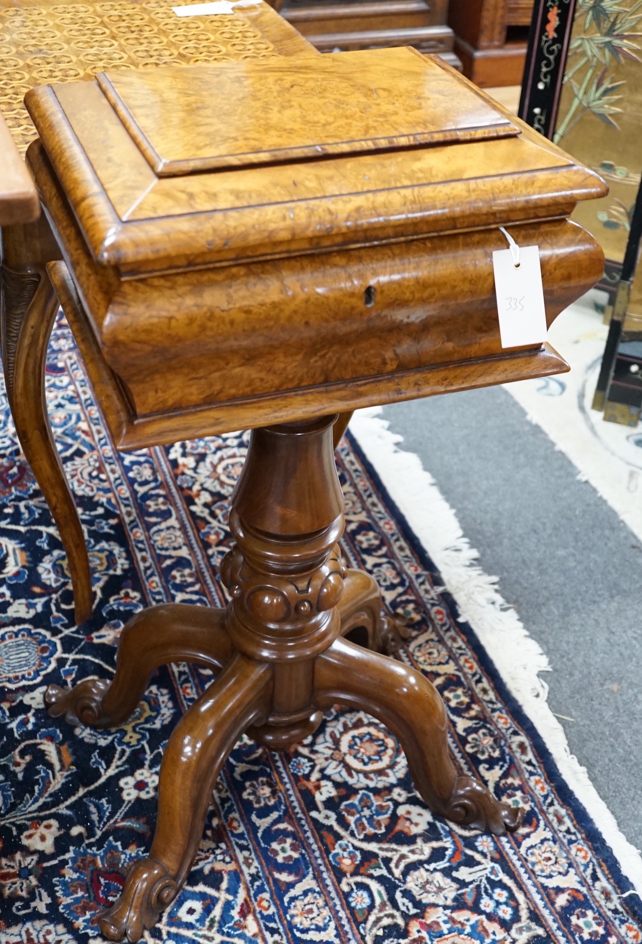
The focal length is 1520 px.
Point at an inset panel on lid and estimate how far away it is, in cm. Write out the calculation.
Position in the image: (294, 107)
Endpoints: (119, 116), (502, 113)
Apparent size = √((502 - 119)² + (116 - 113)²) = 383 px
True size ≈ 31.5 cm
Depth = focal length × true size / apparent size = 1520 × 31.5 / 383 = 125.0 cm
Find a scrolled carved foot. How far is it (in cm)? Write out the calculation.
Position in the image: (480, 808)
Endpoints: (450, 795), (520, 825)
Apparent size = √((520 - 450)² + (825 - 795)²) = 76 px
True size ≈ 7.8 cm
Depth = focal length × true size / apparent size = 1520 × 7.8 / 76 = 156.0 cm
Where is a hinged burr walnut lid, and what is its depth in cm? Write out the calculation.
Position in the image: (294, 236)
Endpoints: (58, 241), (583, 231)
Apparent size = √((583 - 58)² + (241 - 231)²) = 525 px
True size ≈ 40.7 cm
Depth = focal length × true size / apparent size = 1520 × 40.7 / 525 = 117.8 cm
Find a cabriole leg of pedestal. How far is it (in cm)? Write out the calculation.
Position in the image: (411, 730)
Endpoints: (333, 643), (503, 832)
Apparent size = √((503 - 333)² + (832 - 643)²) = 254 px
True size ≈ 25.3 cm
Depth = focal length × true size / apparent size = 1520 × 25.3 / 254 = 151.4 cm
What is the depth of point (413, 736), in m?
1.511
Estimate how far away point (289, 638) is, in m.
1.460
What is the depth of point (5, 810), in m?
1.561
